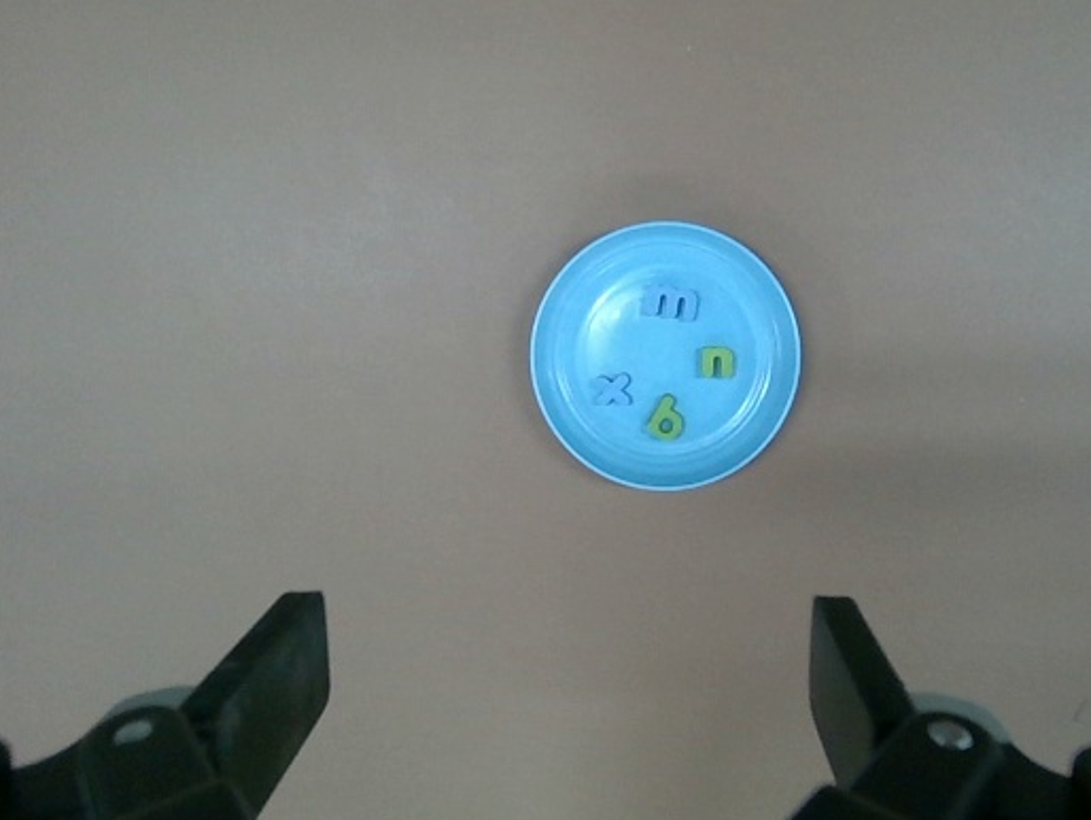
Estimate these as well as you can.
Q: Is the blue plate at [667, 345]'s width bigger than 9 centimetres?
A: Yes
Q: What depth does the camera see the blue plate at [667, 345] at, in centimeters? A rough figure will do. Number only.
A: 63
